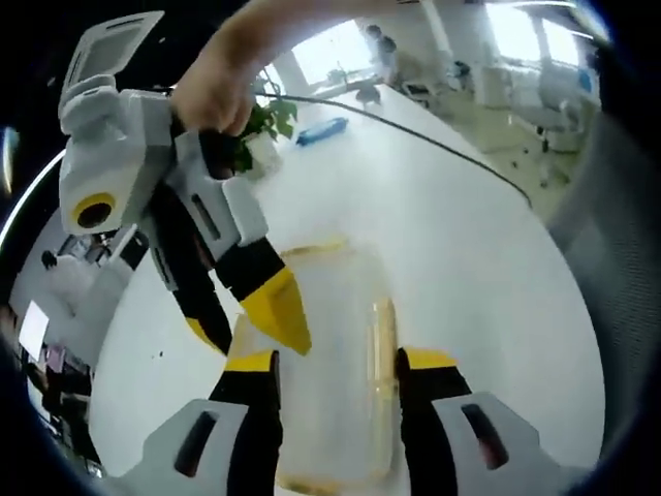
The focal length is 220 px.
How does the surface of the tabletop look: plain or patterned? Plain, with no pattern
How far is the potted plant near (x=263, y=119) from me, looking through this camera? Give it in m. 0.538 metres
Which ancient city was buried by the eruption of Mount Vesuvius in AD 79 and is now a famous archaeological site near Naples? The city was Pompeii.
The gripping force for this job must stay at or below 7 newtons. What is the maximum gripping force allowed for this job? The maximum gripping force allowed is 7 newtons.
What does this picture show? A fisheye view over a pale tabletop shows gripper jaws around a clear rectangular object, with a hand holding another gripper device and an office-like room behind.
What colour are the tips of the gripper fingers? The tips of the gripper fingers are yellow.
